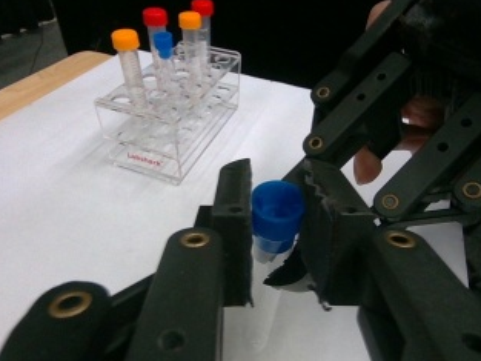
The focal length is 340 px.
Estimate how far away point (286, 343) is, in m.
0.219
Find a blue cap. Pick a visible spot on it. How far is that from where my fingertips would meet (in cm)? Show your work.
Where the fingertips would meet: pixel (274, 199), depth ≈ 11.4 cm
Blue cap: pixel (278, 203), depth ≈ 10.4 cm
Ahead = object depth - fingertip depth = 10.4 - 11.4 = -1.0 cm
Right of the fingertips ≈ 0.1 cm
Down from the fingertips ≈ 0.1 cm
Straight-line distance = √(ahead² + right² + down²) = √((-1.0)² + 0.1² + 0.1²) = 1.0 cm
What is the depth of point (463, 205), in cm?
9.7
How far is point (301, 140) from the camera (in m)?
0.385
